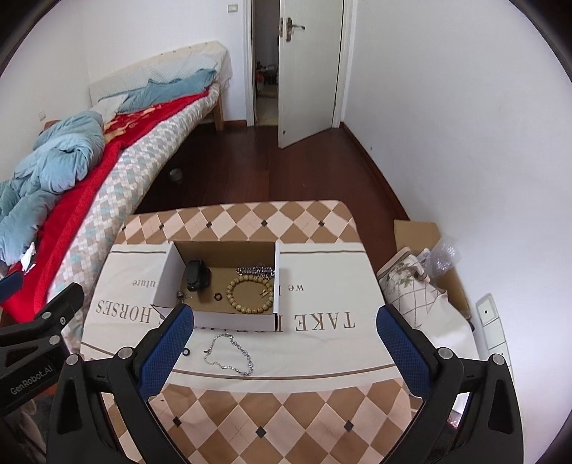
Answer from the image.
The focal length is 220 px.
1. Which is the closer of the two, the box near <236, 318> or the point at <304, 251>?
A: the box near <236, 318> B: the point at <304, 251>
A: the box near <236, 318>
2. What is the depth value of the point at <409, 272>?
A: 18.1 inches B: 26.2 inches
B: 26.2 inches
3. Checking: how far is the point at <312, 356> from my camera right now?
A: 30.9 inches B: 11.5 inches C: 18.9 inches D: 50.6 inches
B: 11.5 inches
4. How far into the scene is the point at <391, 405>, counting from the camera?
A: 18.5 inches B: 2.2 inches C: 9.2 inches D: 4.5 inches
C: 9.2 inches
